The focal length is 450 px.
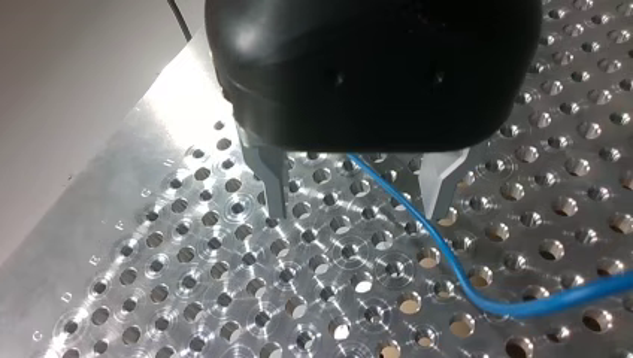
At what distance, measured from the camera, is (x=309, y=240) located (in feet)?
0.651

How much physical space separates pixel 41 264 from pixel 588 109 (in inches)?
10.51

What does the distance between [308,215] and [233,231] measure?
3.6 centimetres

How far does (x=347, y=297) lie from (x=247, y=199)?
70 millimetres

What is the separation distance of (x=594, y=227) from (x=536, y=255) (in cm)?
2.5

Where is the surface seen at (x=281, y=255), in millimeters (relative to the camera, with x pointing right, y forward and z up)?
(-18, 198, -27)

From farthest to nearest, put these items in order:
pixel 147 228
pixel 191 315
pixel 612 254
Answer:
pixel 147 228, pixel 191 315, pixel 612 254

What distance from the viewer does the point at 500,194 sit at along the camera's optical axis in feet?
0.617

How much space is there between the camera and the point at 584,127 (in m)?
0.195

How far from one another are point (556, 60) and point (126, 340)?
9.20 inches

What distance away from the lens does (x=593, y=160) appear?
0.186 meters

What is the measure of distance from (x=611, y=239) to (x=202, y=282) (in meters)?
0.165

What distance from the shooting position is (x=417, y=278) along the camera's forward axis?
0.179 m

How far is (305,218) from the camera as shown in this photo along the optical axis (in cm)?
20.5

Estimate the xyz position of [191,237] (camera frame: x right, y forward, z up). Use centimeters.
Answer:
(-6.1, 21.3, -2.1)

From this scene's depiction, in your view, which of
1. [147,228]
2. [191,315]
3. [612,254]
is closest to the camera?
[612,254]

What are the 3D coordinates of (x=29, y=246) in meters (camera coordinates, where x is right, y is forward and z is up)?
(-0.150, 0.233, -0.027)

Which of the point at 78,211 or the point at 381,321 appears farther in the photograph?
the point at 78,211

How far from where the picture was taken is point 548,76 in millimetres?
214

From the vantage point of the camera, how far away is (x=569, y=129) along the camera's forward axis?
0.644 feet

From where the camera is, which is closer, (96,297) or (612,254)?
(612,254)

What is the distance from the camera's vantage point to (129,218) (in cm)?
22.7
